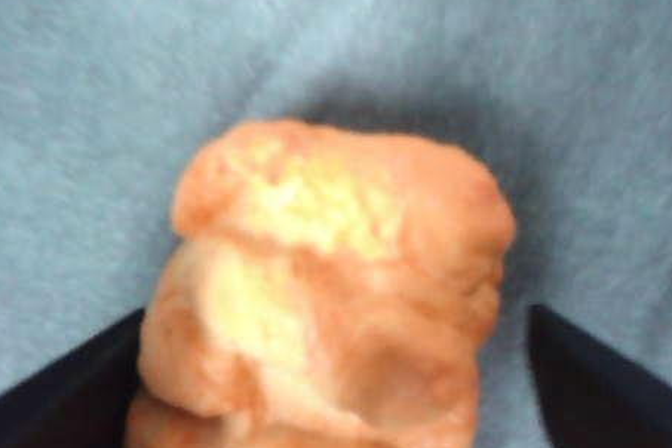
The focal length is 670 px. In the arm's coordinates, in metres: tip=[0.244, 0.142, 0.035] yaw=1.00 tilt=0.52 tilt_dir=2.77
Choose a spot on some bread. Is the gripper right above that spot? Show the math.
Bread: pixel (321, 315)
Where the gripper would land: (343, 329)
Offset right in the image ≈ 0.000 m
Offset up in the image ≈ 0.004 m
Image right, in the arm's axes = (cos(yaw), sin(yaw)) = (cos(1.00), sin(1.00)) = (0.540, 0.841)
Image up, in the arm's axes = (-sin(yaw), cos(yaw)) = (-0.841, 0.540)
Move = offset right · image right + offset up · image up = 0.000 · (0.540, 0.841) + 0.004 · (-0.841, 0.540) = (-0.003, 0.002) m
Goal = tip + move = (0.244, 0.142) + (-0.003, 0.002) = (0.241, 0.144) m
Length of the move = √((-0.003)² + 0.002²) = 0.004 m
Lined up (within 0.02 m)? 0.004 < 0.02, so yes
